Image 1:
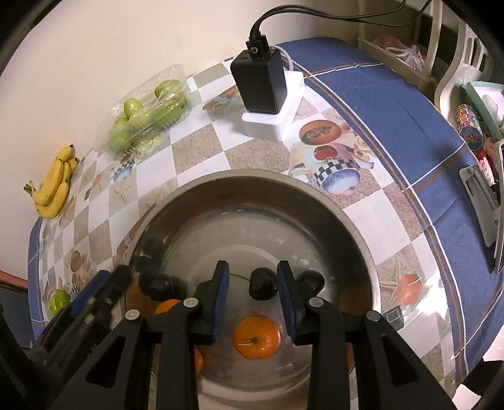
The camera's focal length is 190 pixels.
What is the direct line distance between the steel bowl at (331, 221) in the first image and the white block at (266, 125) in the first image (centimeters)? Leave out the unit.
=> 12.1
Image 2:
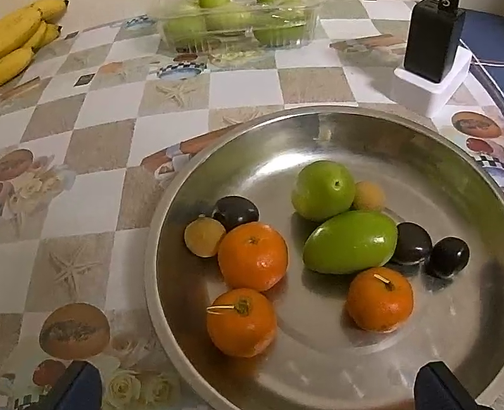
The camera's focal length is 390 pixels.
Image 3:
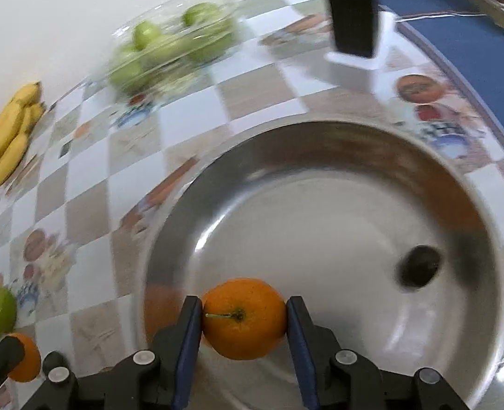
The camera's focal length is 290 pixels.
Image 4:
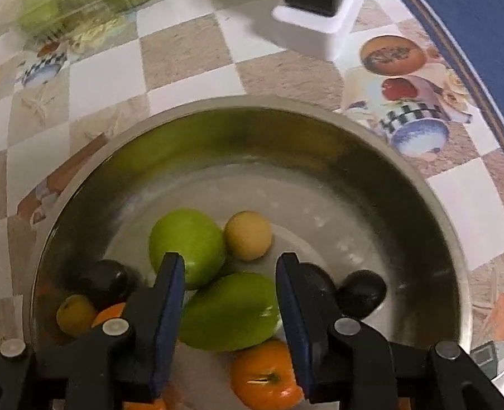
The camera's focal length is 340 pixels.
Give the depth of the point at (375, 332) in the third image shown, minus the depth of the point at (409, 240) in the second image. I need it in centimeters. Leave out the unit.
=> -7.1
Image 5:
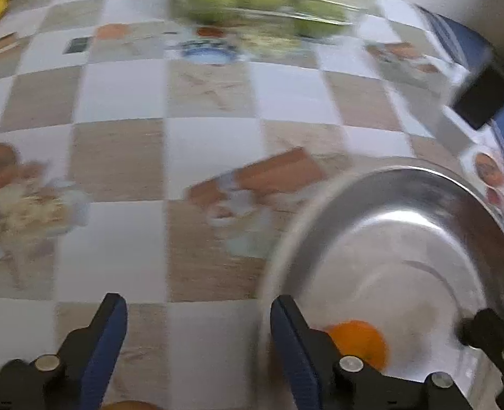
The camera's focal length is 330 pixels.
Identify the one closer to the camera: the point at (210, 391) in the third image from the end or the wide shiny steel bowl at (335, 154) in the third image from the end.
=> point at (210, 391) in the third image from the end
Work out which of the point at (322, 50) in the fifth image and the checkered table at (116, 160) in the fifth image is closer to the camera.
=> checkered table at (116, 160) in the fifth image
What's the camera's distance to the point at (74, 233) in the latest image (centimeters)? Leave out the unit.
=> 17.3
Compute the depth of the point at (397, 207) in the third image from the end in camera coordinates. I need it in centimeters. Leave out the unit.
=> 17.8
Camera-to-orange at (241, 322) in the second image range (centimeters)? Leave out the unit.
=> 18.8
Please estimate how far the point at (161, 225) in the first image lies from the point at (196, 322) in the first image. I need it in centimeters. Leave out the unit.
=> 13.6
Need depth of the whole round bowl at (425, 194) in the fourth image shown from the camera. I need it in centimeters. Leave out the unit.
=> 15.4
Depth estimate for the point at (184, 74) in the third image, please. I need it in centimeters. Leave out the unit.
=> 30.1
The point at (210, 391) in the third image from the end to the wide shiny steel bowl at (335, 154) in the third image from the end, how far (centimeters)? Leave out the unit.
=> 18.4
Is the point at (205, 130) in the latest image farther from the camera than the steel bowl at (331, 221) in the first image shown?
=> yes
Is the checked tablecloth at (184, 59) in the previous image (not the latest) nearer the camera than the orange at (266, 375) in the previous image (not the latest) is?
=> no
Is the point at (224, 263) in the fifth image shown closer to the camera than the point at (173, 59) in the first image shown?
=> yes
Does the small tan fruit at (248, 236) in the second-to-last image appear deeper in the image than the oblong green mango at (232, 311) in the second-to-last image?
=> yes
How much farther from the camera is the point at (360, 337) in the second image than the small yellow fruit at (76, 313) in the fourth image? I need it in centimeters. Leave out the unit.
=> 4.5
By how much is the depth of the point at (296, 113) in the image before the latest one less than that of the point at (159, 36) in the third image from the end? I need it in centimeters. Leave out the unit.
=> 12.4
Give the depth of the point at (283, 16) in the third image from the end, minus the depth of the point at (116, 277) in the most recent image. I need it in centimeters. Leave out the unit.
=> 14.1
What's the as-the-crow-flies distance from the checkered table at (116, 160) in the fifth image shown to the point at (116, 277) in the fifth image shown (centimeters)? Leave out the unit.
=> 7.7
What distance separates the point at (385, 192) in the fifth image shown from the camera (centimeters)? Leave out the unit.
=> 20.5
